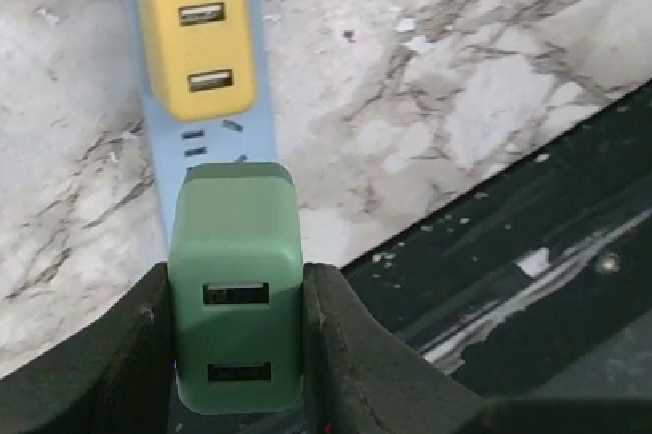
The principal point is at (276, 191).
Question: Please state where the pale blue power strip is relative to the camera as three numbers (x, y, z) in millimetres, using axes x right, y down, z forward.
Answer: (-15, -19, 245)

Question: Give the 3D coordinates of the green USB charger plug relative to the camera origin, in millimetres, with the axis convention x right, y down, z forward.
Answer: (-7, 8, 127)

